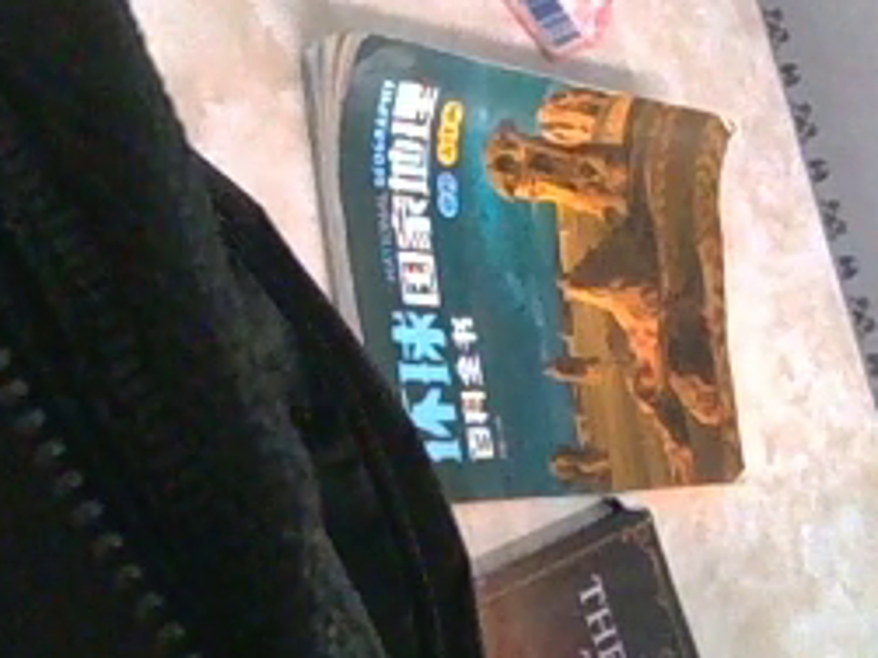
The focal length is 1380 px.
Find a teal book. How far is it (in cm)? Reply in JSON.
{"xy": [522, 222], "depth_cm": 52.0}
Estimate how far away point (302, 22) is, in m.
0.48
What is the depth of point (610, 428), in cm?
53.1
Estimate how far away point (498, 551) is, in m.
0.48
